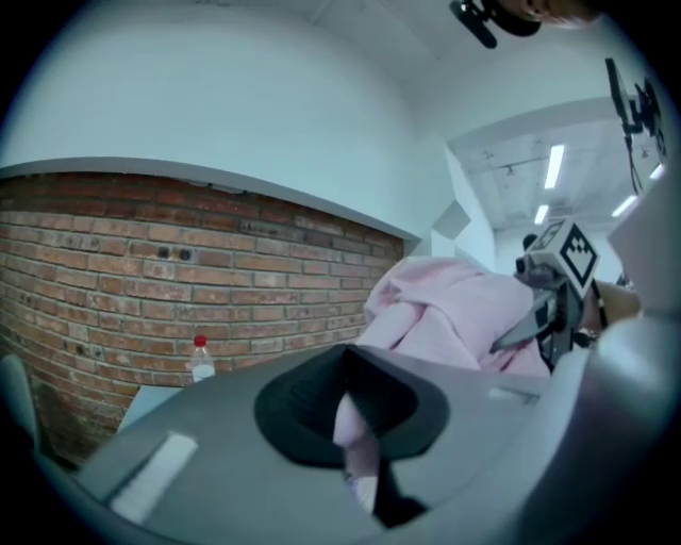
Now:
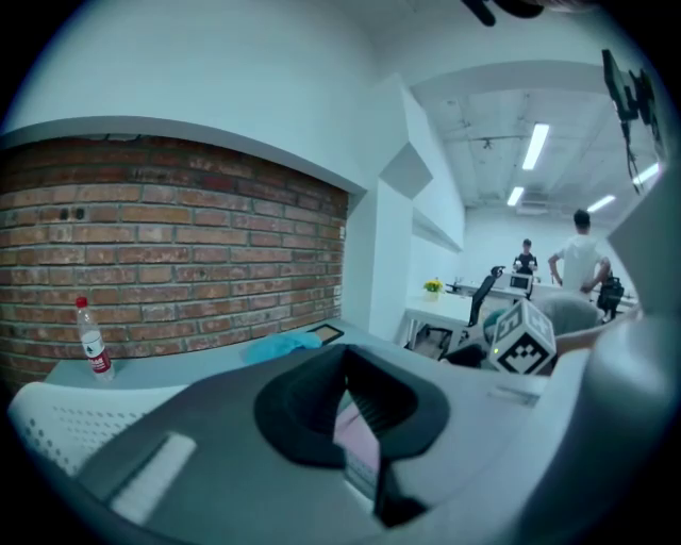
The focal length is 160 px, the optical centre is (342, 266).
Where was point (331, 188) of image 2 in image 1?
[393, 238]
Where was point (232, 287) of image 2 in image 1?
[328, 323]
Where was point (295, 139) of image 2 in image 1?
[377, 207]
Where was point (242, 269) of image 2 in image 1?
[335, 308]
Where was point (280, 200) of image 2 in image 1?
[360, 252]
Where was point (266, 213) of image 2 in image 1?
[352, 262]
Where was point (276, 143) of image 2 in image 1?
[366, 211]
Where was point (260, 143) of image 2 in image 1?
[356, 212]
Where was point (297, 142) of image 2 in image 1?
[378, 208]
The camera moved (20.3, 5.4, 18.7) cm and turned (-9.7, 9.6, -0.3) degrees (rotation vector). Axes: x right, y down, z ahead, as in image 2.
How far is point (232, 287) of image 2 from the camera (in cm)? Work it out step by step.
Match in image 1: (328, 323)
Lens distortion: too large to triangulate
Estimated depth ~ 48.6 cm
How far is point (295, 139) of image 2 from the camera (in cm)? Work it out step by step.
Match in image 1: (377, 207)
Lens distortion: too large to triangulate
Estimated depth ~ 44.2 cm
